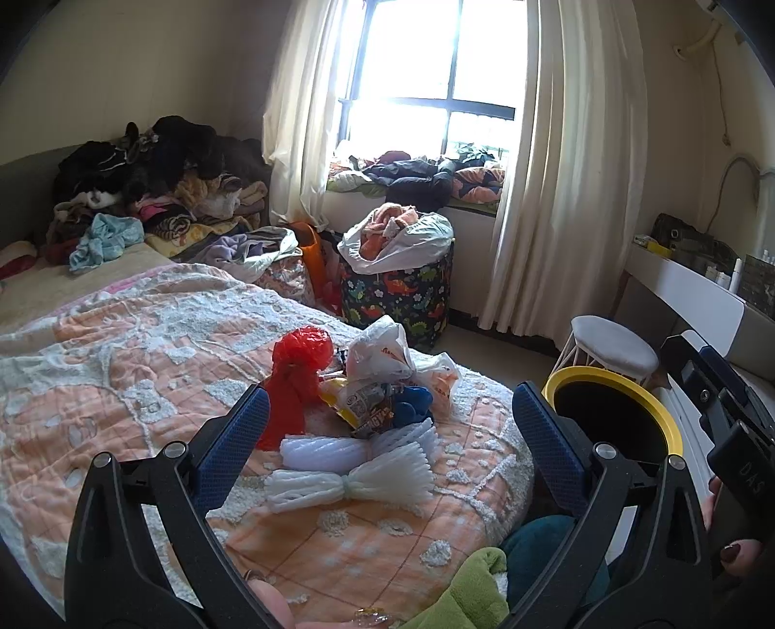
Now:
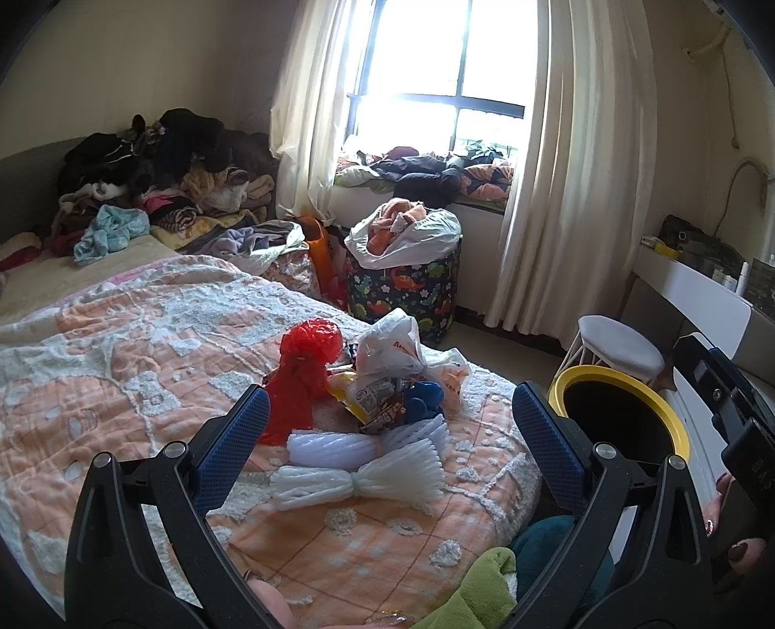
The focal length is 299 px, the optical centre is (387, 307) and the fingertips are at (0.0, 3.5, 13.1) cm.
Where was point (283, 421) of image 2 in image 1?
[276, 427]
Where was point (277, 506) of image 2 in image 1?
[271, 509]
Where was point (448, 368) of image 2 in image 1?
[437, 373]
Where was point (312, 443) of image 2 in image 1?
[303, 447]
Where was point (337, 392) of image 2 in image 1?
[328, 397]
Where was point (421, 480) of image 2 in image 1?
[410, 482]
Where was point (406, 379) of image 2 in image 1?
[396, 384]
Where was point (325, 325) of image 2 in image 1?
[316, 333]
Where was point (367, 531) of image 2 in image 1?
[359, 531]
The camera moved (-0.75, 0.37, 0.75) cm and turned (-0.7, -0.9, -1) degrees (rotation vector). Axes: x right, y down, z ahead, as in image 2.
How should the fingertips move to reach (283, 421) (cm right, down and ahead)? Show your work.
In image 1: (276, 427)
Lens distortion: too large to triangulate
Depth ≈ 25.9 cm
Right of the camera ≈ -9.9 cm
Down from the camera ≈ 10.9 cm
Offset = (right, down, depth) - fingertips = (-9.9, 10.9, 25.9) - (0.0, 3.5, 13.1) = (-9.9, 7.4, 12.8) cm
Would the fingertips close on that exact spot? no
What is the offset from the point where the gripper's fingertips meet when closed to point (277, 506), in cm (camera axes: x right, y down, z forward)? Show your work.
In image 1: (271, 509)
Lens distortion: too large to triangulate
Depth ≈ 16.7 cm
Right of the camera ≈ -7.8 cm
Down from the camera ≈ 14.2 cm
Offset = (right, down, depth) - fingertips = (-7.8, 14.2, 16.7) - (0.0, 3.5, 13.1) = (-7.8, 10.7, 3.6) cm
Would the fingertips close on that exact spot? no
